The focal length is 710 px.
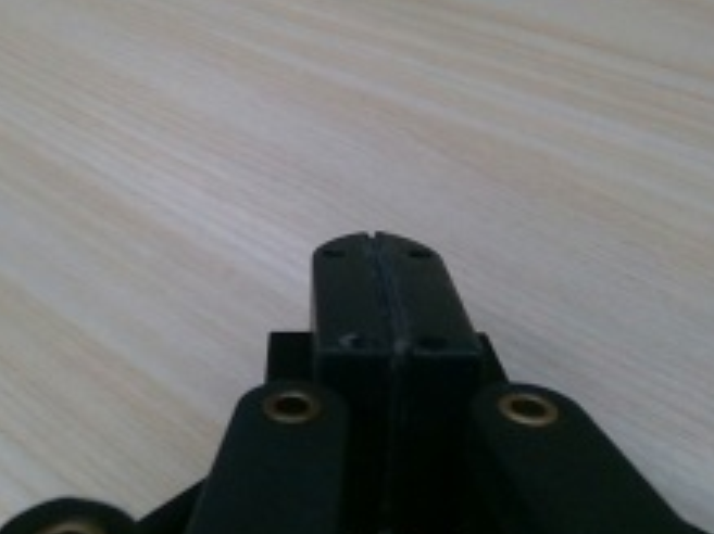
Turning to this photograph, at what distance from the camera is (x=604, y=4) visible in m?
0.176

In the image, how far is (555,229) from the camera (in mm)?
146

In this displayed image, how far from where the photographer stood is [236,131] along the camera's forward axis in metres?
0.163

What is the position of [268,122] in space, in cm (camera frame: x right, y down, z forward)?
(-2.1, -3.4, 16.4)

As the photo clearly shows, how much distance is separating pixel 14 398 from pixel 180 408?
34 millimetres

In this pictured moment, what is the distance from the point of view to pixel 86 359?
0.450 feet

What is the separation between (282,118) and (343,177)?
0.023 meters

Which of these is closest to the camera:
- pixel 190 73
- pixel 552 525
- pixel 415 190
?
pixel 552 525

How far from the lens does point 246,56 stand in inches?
6.87

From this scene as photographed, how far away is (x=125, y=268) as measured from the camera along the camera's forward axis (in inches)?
5.78

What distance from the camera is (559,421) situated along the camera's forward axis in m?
0.070

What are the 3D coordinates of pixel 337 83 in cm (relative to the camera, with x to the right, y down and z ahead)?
(-0.5, -4.4, 16.9)

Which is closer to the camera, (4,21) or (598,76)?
(598,76)

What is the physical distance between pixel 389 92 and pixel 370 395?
105 millimetres

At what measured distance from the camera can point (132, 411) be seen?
0.432 ft

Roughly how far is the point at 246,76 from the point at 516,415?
0.125 metres

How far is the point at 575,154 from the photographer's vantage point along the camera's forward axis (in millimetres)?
155

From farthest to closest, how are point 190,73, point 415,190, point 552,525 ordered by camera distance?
point 190,73, point 415,190, point 552,525

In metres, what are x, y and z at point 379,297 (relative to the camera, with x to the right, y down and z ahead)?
(0.003, 0.004, 0.087)

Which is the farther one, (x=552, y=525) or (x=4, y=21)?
(x=4, y=21)

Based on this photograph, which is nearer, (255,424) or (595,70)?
(255,424)

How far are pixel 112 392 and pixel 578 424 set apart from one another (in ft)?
0.308
